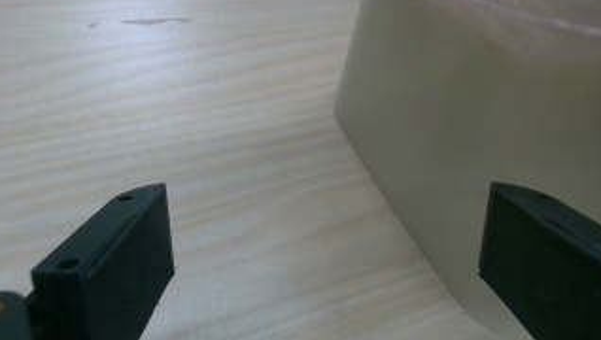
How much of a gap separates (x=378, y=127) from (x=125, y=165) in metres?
0.104

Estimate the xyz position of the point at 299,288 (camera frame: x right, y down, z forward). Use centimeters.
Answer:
(0.0, 4.2, 14.6)

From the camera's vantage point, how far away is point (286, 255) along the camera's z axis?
0.500ft

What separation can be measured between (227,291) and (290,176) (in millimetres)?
55

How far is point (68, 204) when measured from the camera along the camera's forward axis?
147mm

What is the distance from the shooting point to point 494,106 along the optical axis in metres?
0.099

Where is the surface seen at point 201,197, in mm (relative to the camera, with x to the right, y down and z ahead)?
(-39, 11, 160)

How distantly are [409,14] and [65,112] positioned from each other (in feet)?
0.464

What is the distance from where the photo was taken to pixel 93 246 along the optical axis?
70mm

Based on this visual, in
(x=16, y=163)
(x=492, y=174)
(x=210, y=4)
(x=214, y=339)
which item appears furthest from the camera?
(x=210, y=4)

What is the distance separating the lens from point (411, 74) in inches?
5.43

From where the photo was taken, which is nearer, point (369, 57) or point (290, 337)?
point (290, 337)

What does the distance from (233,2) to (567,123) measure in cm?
19.9

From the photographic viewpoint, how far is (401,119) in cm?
15.4

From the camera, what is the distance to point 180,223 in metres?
0.152

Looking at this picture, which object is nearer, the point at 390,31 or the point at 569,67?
the point at 569,67

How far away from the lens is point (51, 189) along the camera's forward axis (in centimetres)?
14.9

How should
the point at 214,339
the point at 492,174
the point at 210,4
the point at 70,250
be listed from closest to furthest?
the point at 70,250
the point at 492,174
the point at 214,339
the point at 210,4

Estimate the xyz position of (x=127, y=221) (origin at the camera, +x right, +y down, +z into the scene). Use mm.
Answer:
(-34, 10, 79)

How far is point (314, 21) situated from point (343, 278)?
0.514 ft

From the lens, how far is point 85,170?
156mm

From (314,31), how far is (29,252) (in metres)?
0.178

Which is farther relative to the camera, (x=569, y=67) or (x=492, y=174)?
(x=492, y=174)
